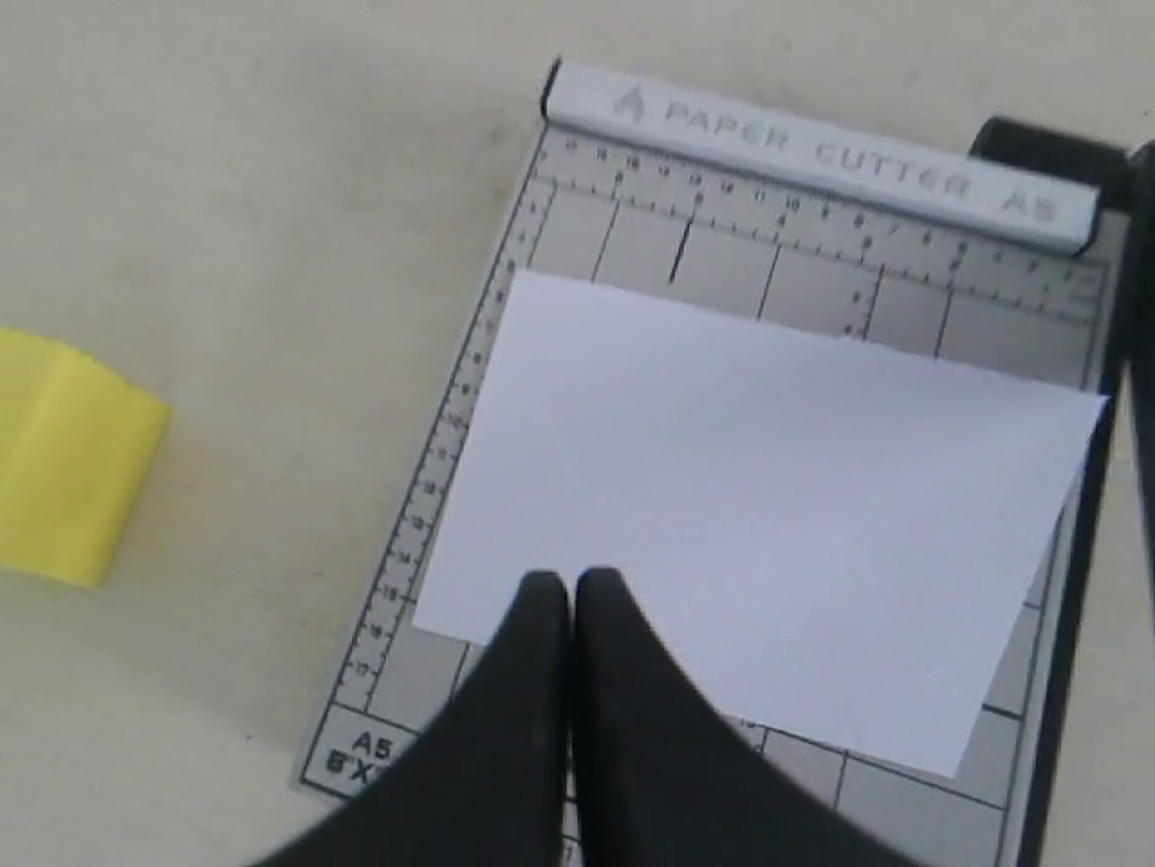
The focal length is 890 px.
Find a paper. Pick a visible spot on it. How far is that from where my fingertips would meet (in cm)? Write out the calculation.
Where the fingertips would meet: pixel (570, 631), depth ≈ 12.0 cm
Paper: pixel (823, 513), depth ≈ 24.7 cm
Forward = object depth - fingertip depth = 24.7 - 12.0 = 12.7 cm
Right of the fingertips ≈ 6.9 cm
Down from the fingertips ≈ 0.1 cm
Straight-line distance = √(forward² + right² + down²) = √(12.7² + 6.9² + 0.1²) = 14.5 cm
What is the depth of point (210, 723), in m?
0.280
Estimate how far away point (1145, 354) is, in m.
0.248
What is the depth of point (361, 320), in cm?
31.9
